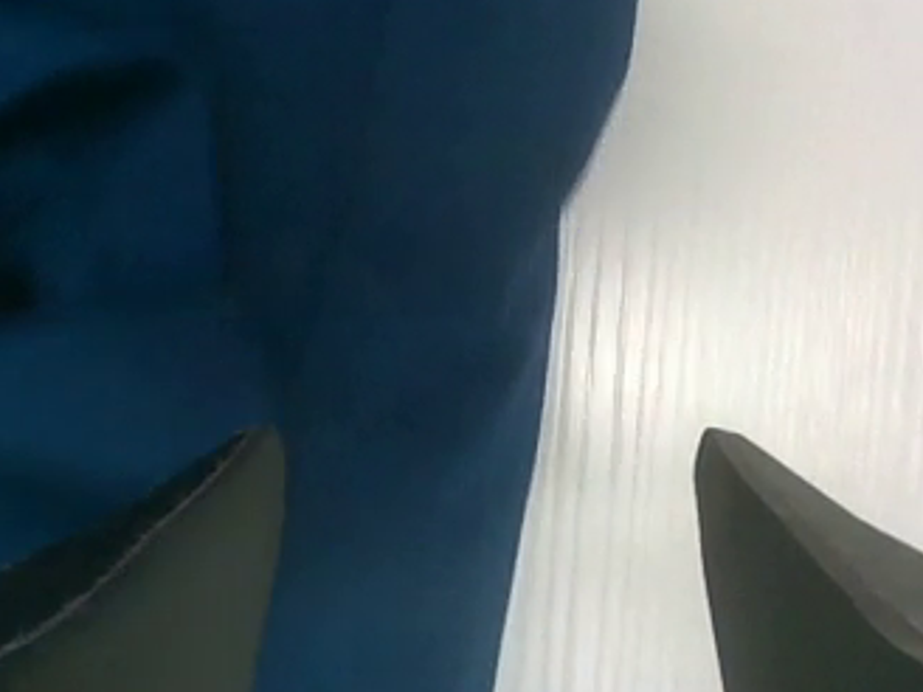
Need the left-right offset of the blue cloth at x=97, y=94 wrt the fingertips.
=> 7.3 centimeters left.
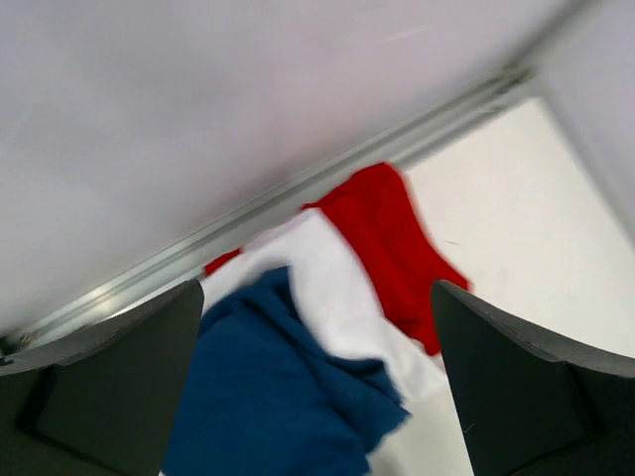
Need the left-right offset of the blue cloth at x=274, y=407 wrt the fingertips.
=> 3.0 centimeters left.
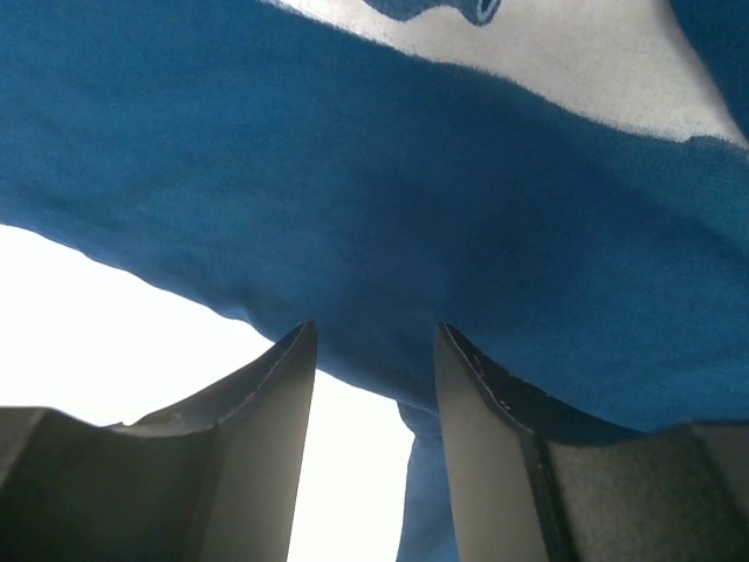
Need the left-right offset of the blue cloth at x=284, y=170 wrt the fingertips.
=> 3.2 centimeters left.
